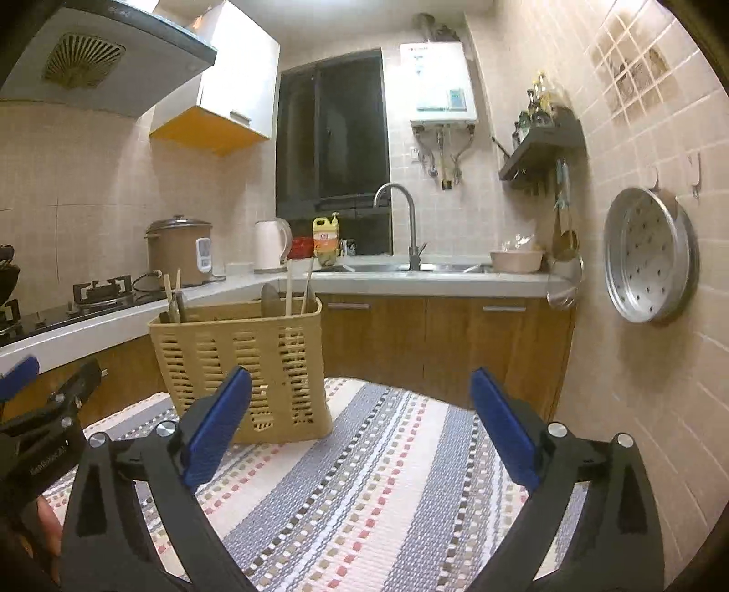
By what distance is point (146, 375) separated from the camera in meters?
0.47

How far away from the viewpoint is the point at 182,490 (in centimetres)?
4.0

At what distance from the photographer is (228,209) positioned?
54.42 inches

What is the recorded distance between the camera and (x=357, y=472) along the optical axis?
0.23 meters

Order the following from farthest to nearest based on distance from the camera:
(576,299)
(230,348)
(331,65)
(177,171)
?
(331,65) → (177,171) → (576,299) → (230,348)

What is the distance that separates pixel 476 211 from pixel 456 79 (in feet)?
2.35

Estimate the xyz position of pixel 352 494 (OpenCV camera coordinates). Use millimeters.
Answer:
(-10, 177, 205)

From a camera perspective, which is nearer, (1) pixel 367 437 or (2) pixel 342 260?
(1) pixel 367 437

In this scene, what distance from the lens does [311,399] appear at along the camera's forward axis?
0.28 metres

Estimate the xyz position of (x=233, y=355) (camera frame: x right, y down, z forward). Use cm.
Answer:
(-12.5, 5.6, 24.5)

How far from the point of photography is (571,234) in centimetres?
64.0

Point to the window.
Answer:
(334, 136)

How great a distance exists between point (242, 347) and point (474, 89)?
1.62m

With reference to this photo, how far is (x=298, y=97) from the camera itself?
1497 millimetres

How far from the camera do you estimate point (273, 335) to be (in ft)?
0.82

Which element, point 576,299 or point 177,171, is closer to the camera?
point 576,299

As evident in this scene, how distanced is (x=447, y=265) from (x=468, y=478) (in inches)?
46.76

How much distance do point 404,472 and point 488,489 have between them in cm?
8.4
